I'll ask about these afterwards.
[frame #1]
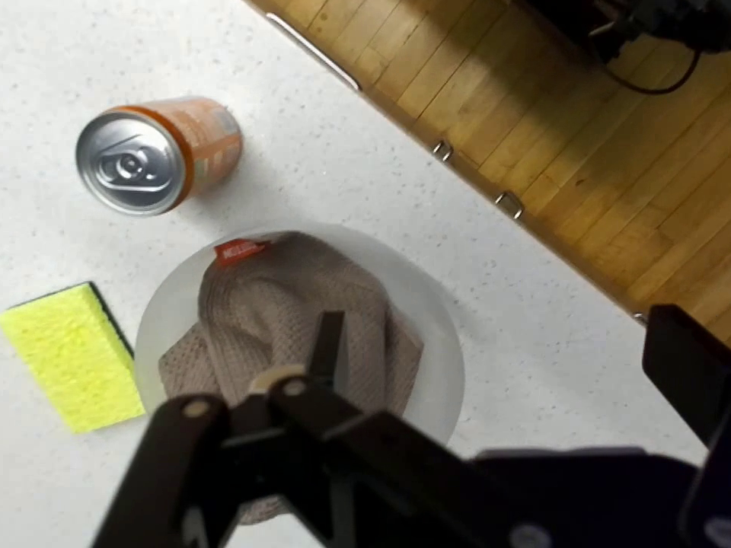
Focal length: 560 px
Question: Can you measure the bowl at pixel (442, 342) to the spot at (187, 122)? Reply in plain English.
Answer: They're about 18.6 centimetres apart.

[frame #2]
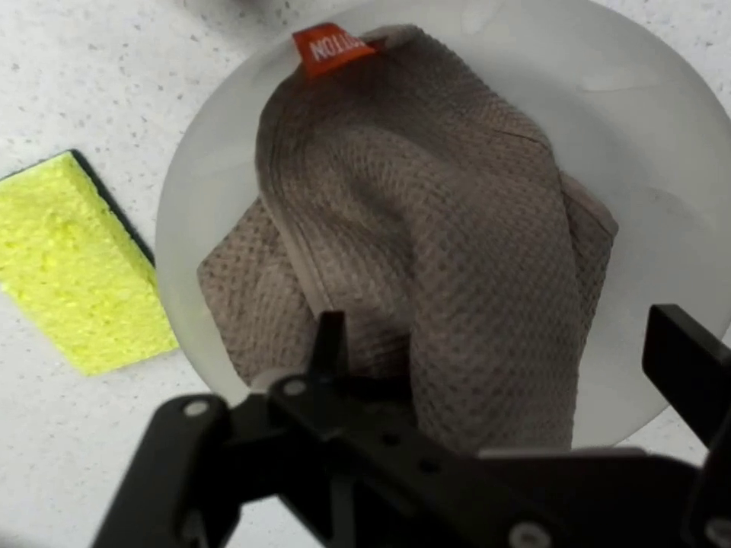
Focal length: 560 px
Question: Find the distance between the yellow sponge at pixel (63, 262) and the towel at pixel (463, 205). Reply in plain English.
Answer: Best guess: 21.1 centimetres.

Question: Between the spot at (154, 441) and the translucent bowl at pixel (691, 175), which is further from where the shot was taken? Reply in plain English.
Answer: I'd go with the translucent bowl at pixel (691, 175).

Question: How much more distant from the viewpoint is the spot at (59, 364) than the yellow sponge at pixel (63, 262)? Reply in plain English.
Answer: by 5.8 centimetres

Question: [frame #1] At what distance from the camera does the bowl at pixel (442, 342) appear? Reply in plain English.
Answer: I'd say 32.6 centimetres.

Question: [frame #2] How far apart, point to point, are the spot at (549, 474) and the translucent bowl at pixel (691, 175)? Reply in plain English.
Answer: Best guess: 12.6 centimetres.

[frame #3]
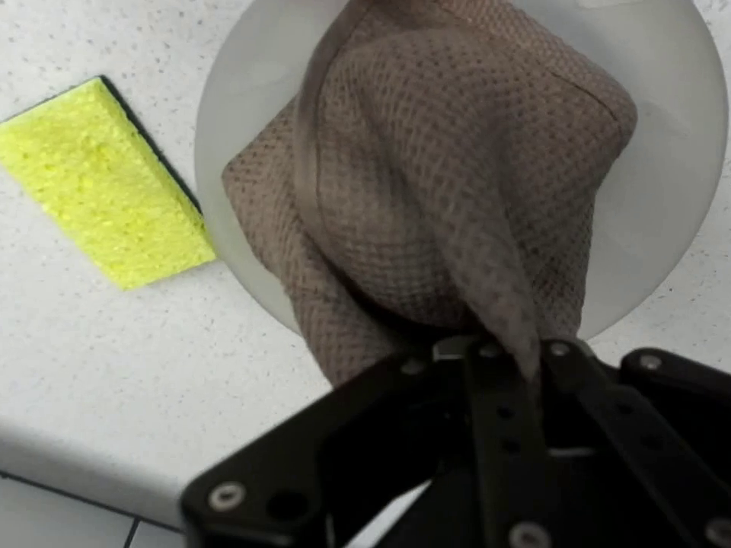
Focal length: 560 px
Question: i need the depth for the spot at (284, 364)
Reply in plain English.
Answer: Looks like 40.9 centimetres.

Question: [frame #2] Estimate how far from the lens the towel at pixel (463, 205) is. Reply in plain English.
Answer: Looks like 16.5 centimetres.

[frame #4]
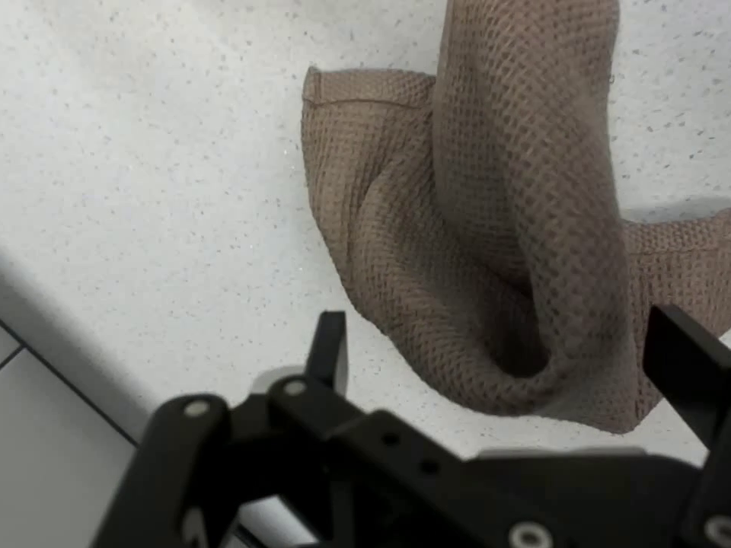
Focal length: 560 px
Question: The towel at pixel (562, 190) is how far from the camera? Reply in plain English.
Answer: Depth: 17.7 centimetres.

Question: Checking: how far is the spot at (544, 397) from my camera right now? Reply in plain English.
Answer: Maybe 18.4 centimetres.

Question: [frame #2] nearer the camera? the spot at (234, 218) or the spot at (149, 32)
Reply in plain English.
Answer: The spot at (234, 218) is closest.

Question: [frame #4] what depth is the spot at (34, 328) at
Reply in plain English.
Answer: 49.5 centimetres.

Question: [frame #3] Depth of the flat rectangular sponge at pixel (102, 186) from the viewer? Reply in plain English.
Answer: Depth: 30.4 centimetres.

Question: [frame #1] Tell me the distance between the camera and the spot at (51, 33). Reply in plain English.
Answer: 36.4 centimetres or so.

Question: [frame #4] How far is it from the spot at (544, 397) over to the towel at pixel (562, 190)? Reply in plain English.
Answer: ~6.9 centimetres

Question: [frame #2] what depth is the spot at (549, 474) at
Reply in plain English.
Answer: Roughly 9.0 centimetres from the viewpoint.

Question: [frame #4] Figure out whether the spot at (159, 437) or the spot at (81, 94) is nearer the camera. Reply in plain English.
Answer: Going with the spot at (159, 437).

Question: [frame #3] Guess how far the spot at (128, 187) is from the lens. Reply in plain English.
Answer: I'd say 30.4 centimetres.

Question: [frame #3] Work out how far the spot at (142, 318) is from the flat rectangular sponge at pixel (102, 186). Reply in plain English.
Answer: That's roughly 11.3 centimetres.

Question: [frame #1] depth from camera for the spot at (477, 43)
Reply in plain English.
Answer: Depth: 116.4 centimetres.

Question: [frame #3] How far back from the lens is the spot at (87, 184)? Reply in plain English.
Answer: 30.3 centimetres, roughly.

